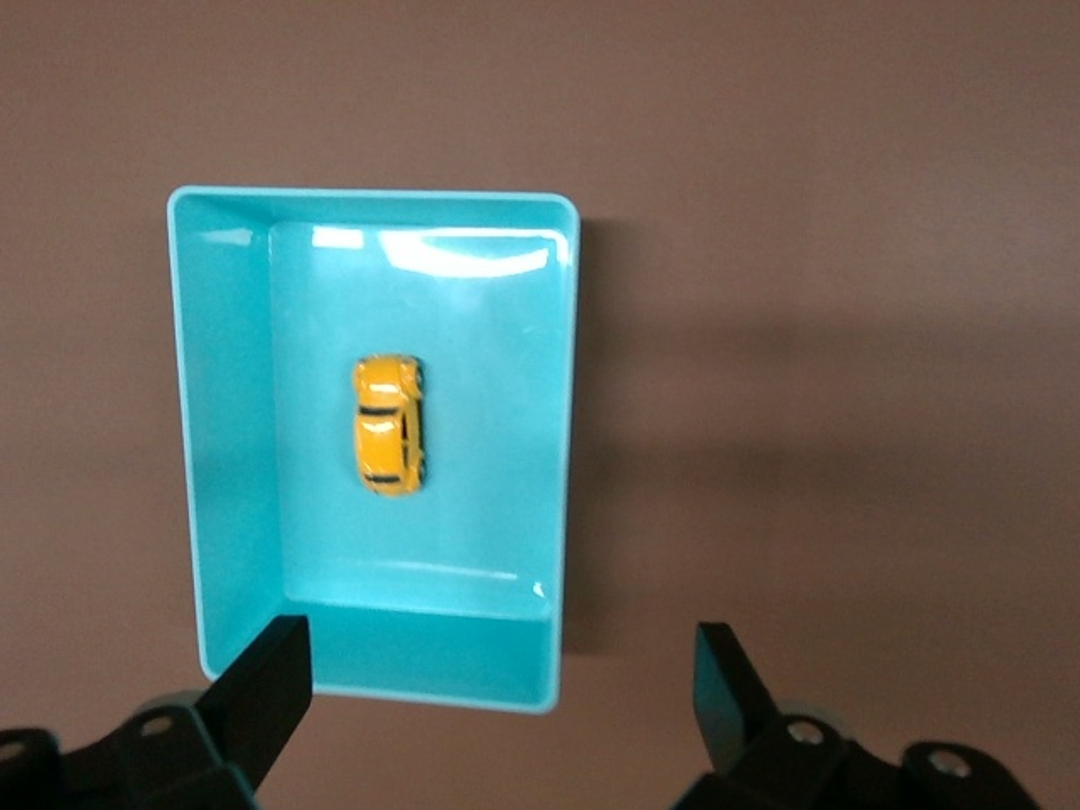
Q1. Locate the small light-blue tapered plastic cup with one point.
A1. I'd need a view that shows the small light-blue tapered plastic cup, and this one doesn't.

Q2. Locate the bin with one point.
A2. (228, 422)

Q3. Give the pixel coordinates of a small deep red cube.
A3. I don't see a small deep red cube.

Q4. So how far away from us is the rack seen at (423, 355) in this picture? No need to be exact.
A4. No rack in view, so I can't say.

